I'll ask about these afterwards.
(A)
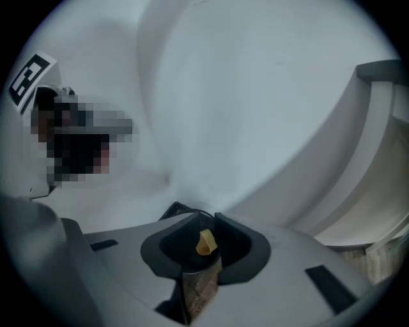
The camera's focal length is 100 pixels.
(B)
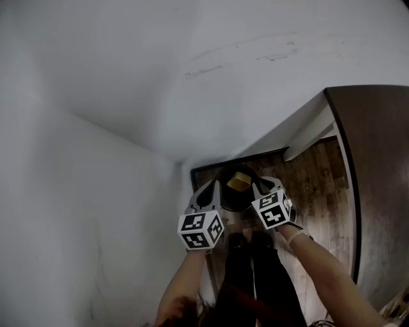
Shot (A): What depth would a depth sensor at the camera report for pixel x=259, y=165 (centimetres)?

The range from the camera to pixel x=259, y=165 is 21.2 cm.

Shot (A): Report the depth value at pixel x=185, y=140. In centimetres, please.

The distance from the camera to pixel x=185, y=140 is 29.2 cm.

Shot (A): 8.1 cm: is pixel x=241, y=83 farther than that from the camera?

yes

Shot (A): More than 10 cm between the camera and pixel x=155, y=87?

yes

